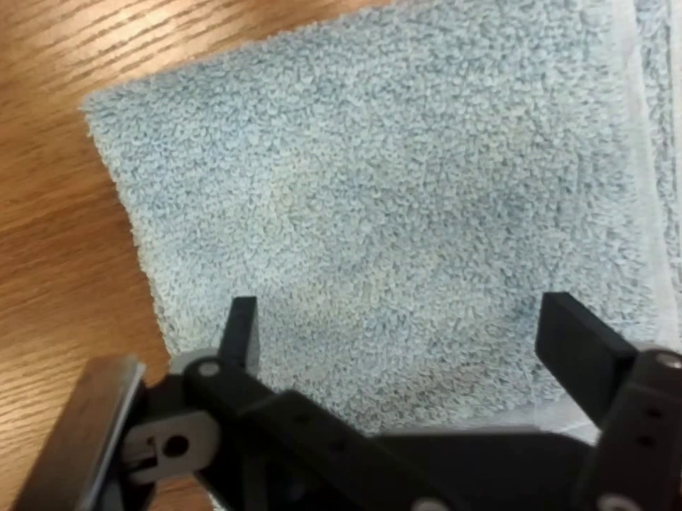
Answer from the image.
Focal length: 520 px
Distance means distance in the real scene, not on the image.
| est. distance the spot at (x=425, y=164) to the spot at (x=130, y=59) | 10.6cm. |
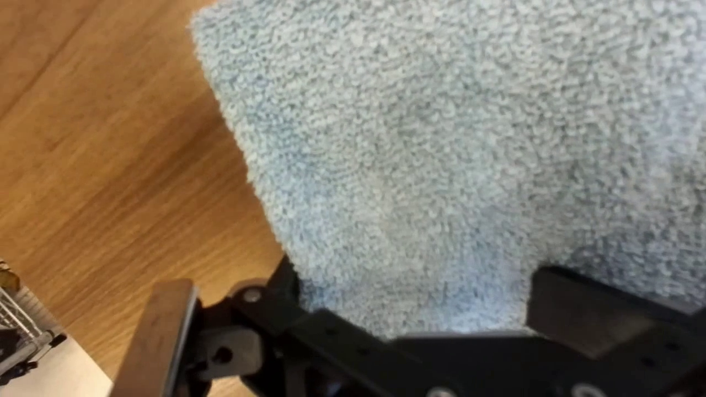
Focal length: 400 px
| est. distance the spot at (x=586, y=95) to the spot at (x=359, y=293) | 8.6cm. |
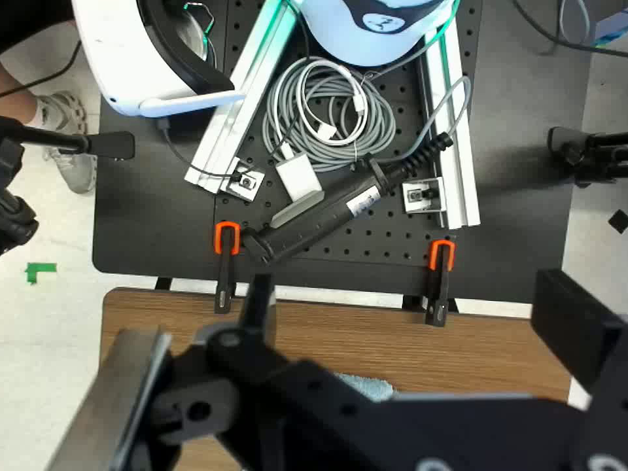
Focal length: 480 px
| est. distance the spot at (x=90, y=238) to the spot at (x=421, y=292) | 100.7cm. |
